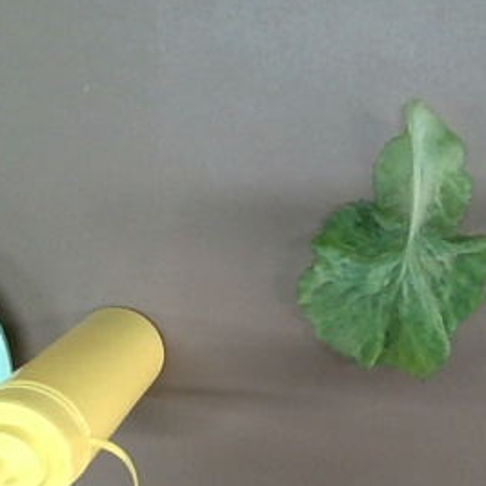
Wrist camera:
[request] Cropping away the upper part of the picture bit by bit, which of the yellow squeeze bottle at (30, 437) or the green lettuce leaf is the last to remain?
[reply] The yellow squeeze bottle
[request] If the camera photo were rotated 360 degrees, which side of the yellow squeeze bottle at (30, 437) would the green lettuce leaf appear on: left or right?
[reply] Right
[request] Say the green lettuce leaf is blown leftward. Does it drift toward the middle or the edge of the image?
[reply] The middle
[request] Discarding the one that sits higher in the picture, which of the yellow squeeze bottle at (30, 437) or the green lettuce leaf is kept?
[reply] The yellow squeeze bottle
